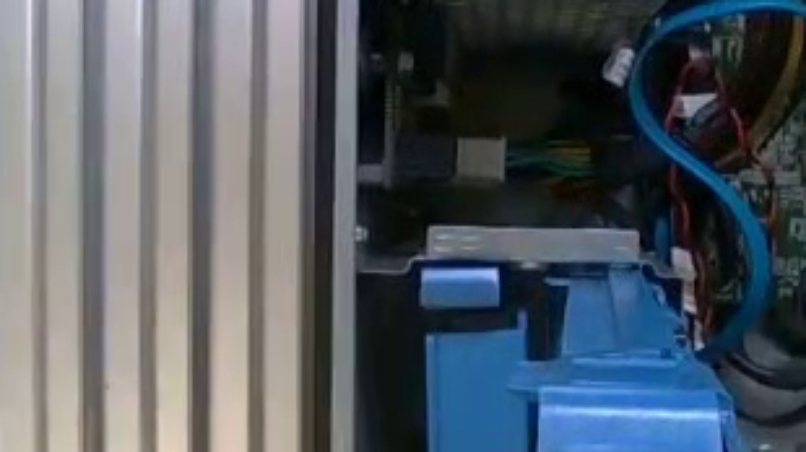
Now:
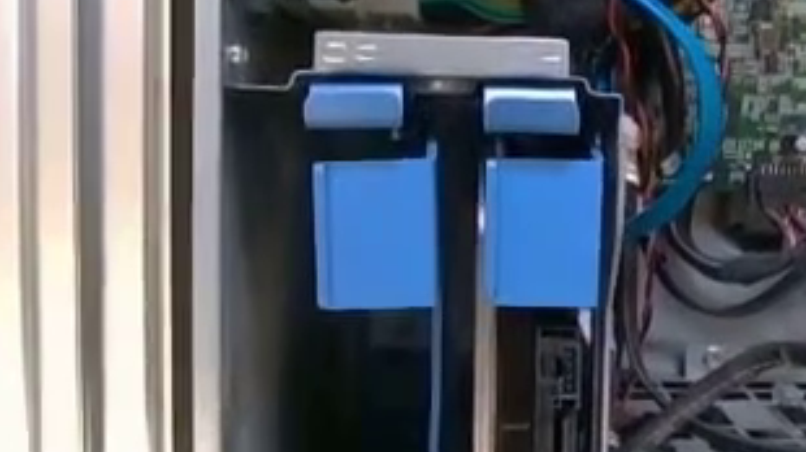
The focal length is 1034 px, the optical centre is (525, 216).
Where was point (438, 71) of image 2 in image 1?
[528, 257]
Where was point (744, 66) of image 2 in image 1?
[792, 192]
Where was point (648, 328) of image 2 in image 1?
hidden
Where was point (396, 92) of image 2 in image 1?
[493, 275]
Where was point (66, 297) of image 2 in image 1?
[180, 398]
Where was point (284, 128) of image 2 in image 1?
[395, 291]
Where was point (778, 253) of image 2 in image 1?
out of view
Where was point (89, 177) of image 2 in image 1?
[202, 291]
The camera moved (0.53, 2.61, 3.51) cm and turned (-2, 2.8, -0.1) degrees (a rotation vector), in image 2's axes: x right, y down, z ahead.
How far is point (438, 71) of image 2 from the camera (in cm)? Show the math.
Match in image 1: (528, 257)
Lens distortion: small
With the camera's turn undone = (528, 257) rotated by (2, -2.8, 0.1) degrees = (477, 221)
Disparity in y = 221 - 71 = 150 px
Pixels from centre = 221 - 216 = 5 px
Depth = (focal length * move down - pixels from centre * move ahead) / disparity = (1034 * 2.61 - 5 * 3.51) / 150 = (2698.74 - 17.55) / 150 = 2681.19 / 150 = 17.9 cm
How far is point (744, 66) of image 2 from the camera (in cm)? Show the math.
Match in image 1: (792, 192)
Lens distortion: small
With the camera's turn undone = (792, 192) rotated by (2, -2.8, 0.1) degrees = (739, 157)
Disparity in y = 157 - 66 = 91 px
Pixels from centre = 157 - 216 = -59 px
Depth = (focal length * move down - pixels from centre * move ahead) / disparity = (1034 * 2.61 - (-59) * 3.51) / 91 = (2698.74 - (-207.09)) / 91 = 2905.83 / 91 = 31.9 cm
